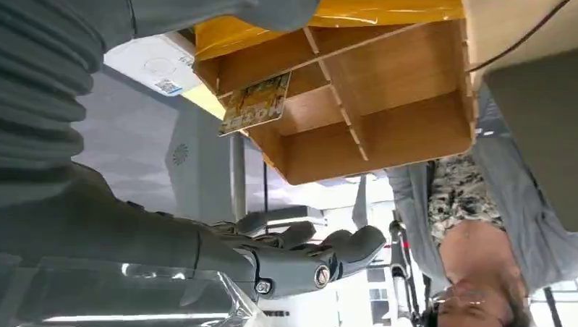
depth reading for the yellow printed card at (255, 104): 238 mm
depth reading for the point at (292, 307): 4978 mm
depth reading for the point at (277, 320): 4910 mm
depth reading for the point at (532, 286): 701 mm
